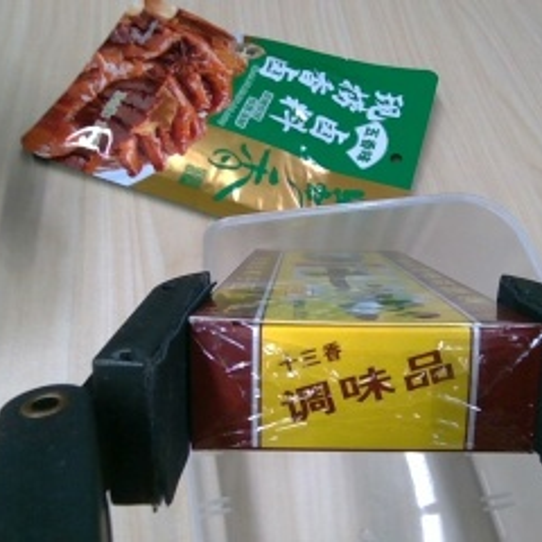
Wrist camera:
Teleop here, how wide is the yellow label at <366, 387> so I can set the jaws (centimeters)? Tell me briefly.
To grasp the yellow label at <366, 387>, the gripper must open about 2.0 cm.

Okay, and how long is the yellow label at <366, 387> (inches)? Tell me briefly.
Physically, the yellow label at <366, 387> is about 1.3 in in length.

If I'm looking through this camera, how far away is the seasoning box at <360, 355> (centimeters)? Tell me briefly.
The seasoning box at <360, 355> lies at roughly 7.6 cm from the camera.

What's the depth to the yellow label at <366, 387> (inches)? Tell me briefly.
From where the picture was taken, the yellow label at <366, 387> is about 3.0 in away.

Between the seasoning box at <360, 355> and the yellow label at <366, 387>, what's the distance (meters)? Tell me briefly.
From the seasoning box at <360, 355> to the yellow label at <366, 387> it is 0.005 m.

